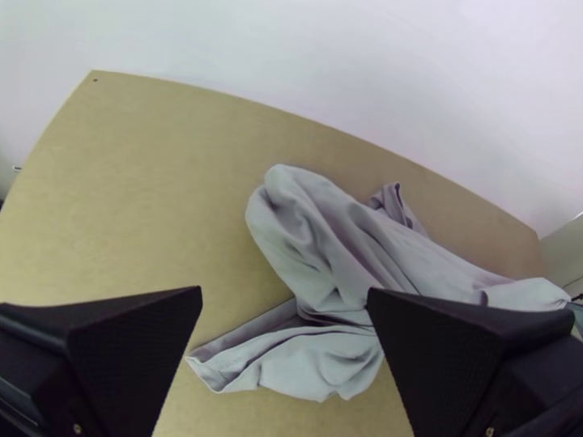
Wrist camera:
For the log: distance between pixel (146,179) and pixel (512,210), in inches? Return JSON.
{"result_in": 33.3}

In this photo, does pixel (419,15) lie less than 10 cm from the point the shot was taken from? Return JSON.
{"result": false}

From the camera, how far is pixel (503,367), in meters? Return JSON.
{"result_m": 0.037}

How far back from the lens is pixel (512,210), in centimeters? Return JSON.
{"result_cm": 60.2}

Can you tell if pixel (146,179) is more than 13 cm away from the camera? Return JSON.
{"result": true}

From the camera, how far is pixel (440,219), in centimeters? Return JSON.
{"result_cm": 44.1}

